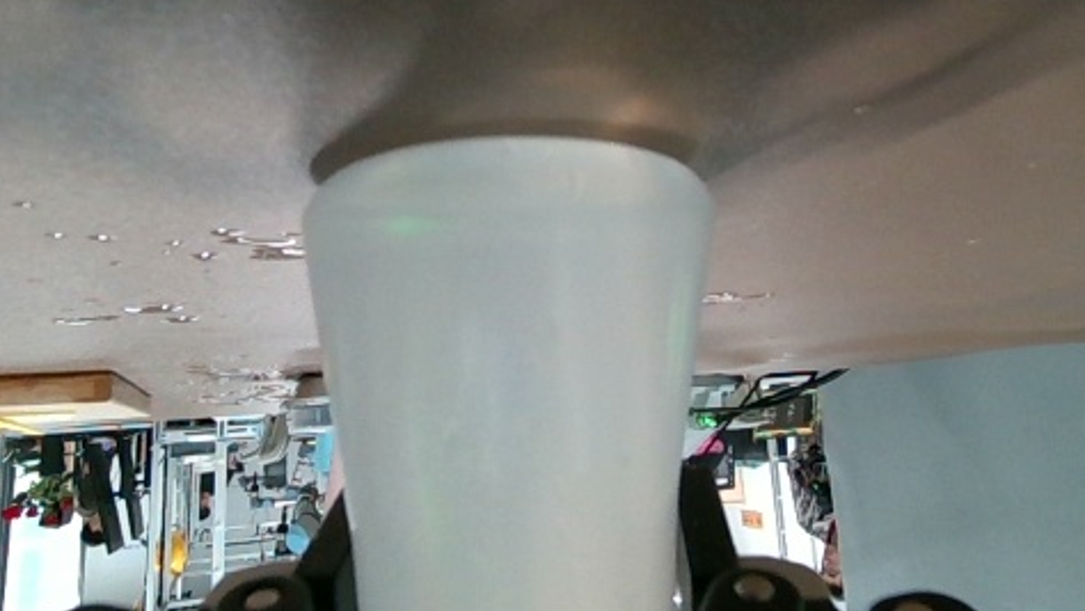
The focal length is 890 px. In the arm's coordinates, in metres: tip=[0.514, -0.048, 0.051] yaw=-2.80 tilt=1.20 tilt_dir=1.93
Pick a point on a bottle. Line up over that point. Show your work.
Bottle: pixel (507, 385)
Where the gripper would land: (522, 210)
Error right in the picture ≈ 0.000 m
Error up in the picture ≈ 0.051 m, ignoring height (the point only appears below the landing spot because of the viewpoint)
Picture right, in the arm's axes = (cos(yaw), sin(yaw)) = (cos(-2.80), sin(-2.80)) = (-0.942, -0.335)
Picture up, in the arm's axes = (-sin(yaw), cos(yaw)) = (0.335, -0.942)
Move = error right × picture right + error up × picture up = 0.000 × (-0.942, -0.335) + 0.051 × (0.335, -0.942) = (0.017, -0.048) m
Target = tip + move = (0.514, -0.048) + (0.017, -0.048) = (0.531, -0.096) m
Length of the move = √(0.017² + (-0.048)²) = 0.051 m
Already lined up (within 0.02 m)? 0.051 ≥ 0.02, so no
